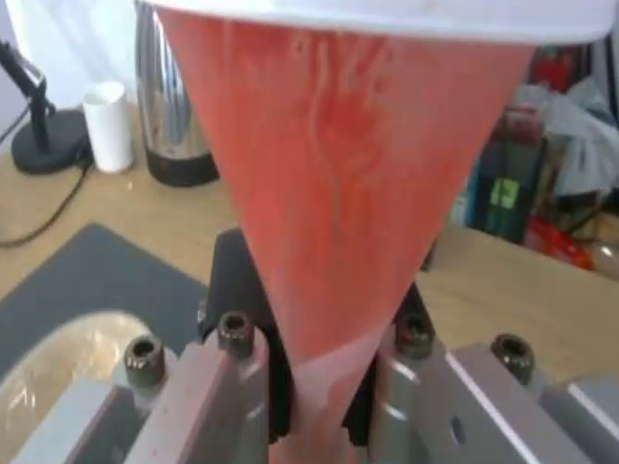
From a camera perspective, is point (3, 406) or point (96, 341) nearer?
point (3, 406)

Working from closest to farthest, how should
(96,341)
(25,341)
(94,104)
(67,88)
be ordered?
(96,341), (25,341), (94,104), (67,88)

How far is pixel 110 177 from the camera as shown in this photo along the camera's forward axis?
0.713m

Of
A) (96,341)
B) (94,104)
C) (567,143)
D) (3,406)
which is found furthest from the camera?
(567,143)

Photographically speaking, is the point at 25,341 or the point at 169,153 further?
the point at 169,153

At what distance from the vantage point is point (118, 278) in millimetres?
562

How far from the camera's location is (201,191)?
705 millimetres

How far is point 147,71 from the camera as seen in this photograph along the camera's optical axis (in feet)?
2.079

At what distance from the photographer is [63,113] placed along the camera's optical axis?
2.603 feet

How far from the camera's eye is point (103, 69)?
0.896 m

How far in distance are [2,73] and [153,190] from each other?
2.036ft

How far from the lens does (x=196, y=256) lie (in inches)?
23.66

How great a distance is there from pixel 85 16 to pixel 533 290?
2.837 feet

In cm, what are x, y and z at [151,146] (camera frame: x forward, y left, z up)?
(68.5, 25.0, 10.2)

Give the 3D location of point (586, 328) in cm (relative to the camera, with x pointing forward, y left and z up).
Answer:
(55.7, -31.6, -8.4)

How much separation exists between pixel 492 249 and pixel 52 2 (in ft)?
2.988

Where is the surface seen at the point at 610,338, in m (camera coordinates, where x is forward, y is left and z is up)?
(0.548, -0.337, -0.090)

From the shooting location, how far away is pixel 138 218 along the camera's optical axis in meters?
0.648

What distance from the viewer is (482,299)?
1.900ft

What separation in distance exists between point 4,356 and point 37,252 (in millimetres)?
147

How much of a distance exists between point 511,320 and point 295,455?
0.504 metres

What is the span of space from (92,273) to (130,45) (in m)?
0.418
